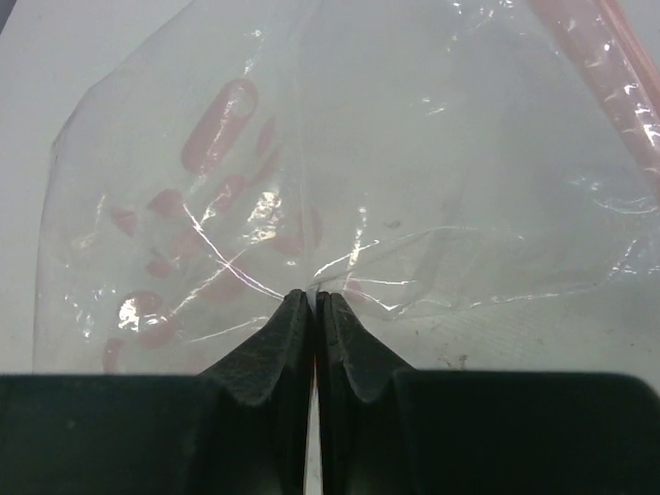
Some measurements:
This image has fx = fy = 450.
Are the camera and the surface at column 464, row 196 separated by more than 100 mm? Yes
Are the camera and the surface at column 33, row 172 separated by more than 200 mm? Yes
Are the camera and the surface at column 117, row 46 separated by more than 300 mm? Yes
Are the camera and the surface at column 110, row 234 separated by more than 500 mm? No
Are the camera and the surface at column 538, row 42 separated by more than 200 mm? Yes
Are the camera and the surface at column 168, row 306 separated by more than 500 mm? No
